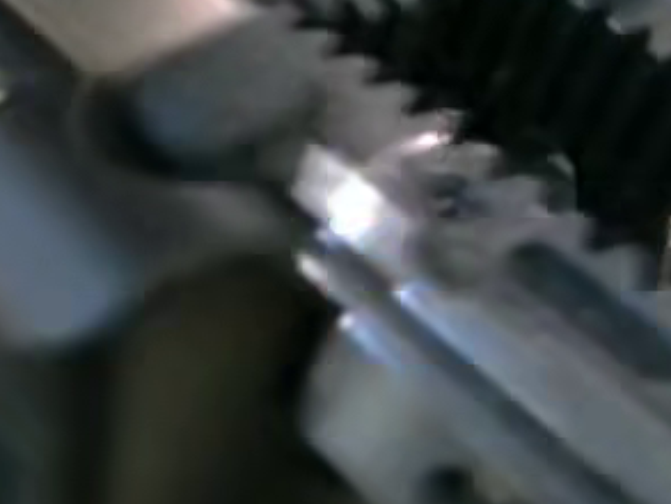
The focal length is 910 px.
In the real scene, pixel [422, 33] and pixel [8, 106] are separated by 2.8 cm, point to point.
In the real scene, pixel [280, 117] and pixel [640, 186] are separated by 2.8 cm, point to point.
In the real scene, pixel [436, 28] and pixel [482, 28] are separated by 0.4 cm, point to point.
